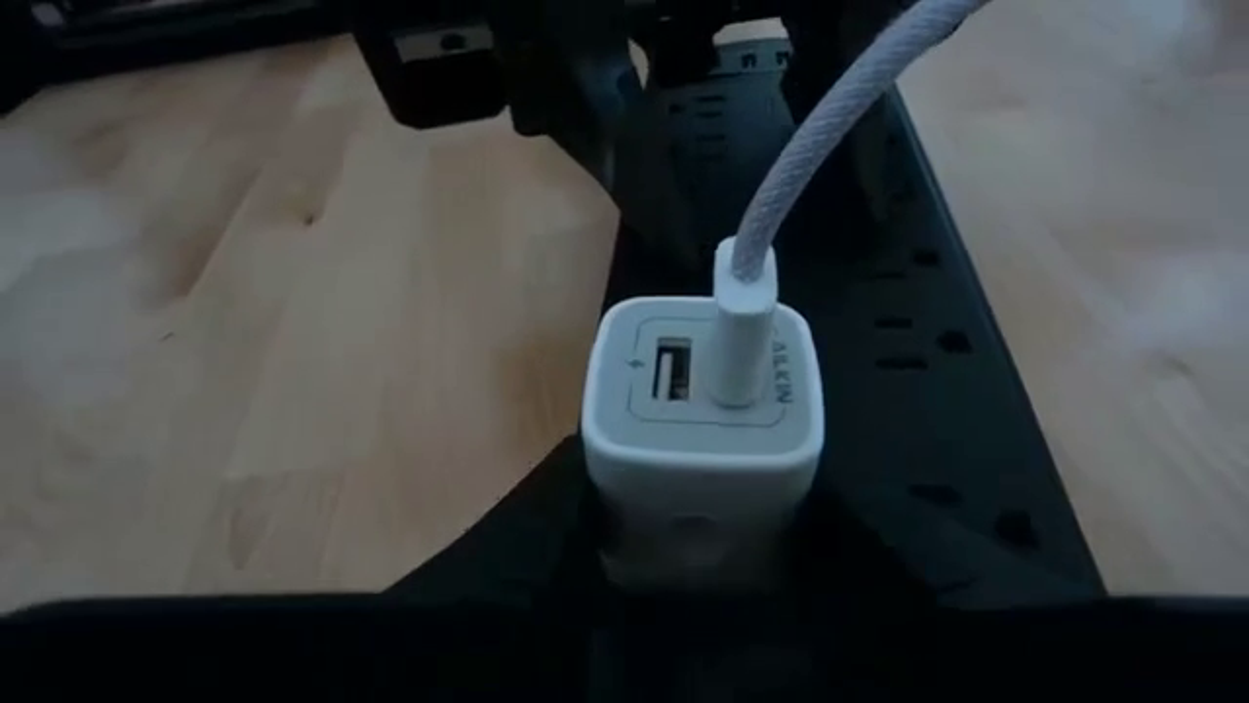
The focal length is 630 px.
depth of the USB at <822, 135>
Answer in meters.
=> 0.080 m
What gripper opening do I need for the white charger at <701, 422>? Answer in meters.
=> 0.032 m
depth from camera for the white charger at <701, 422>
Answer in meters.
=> 0.083 m
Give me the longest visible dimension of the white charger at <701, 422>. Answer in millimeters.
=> 46 mm
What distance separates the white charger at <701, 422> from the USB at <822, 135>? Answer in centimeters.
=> 4.0 cm
